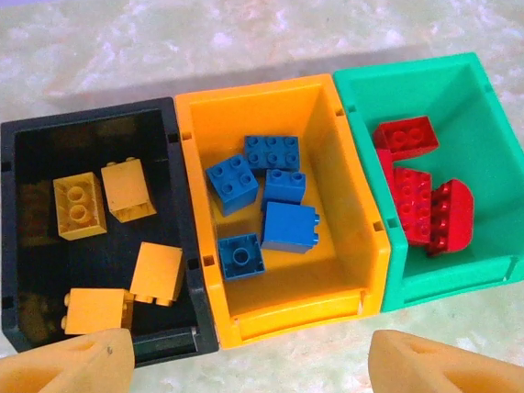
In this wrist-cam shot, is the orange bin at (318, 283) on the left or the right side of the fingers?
right

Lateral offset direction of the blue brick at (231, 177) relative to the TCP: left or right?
left

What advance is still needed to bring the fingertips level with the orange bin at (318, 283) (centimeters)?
16.5

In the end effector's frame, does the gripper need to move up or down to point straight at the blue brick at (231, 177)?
down

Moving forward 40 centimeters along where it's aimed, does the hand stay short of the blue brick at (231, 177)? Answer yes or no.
no

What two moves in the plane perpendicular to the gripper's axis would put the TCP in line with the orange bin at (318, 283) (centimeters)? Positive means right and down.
[5.5, 12.5]

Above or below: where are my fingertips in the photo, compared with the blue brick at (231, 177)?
below

